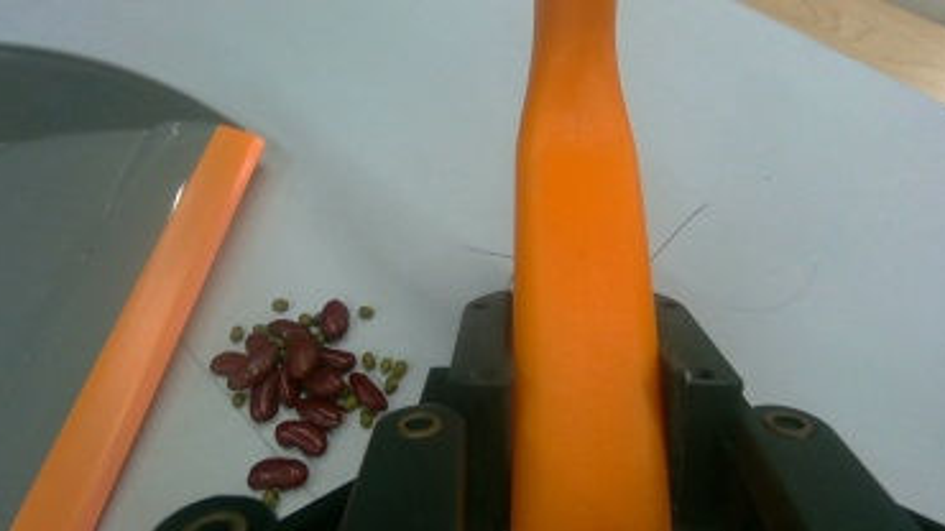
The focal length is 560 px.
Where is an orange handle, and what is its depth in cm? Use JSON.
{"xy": [591, 522], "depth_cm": 7.5}
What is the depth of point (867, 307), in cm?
19.2
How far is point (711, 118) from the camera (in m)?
0.24
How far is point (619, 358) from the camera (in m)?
0.09
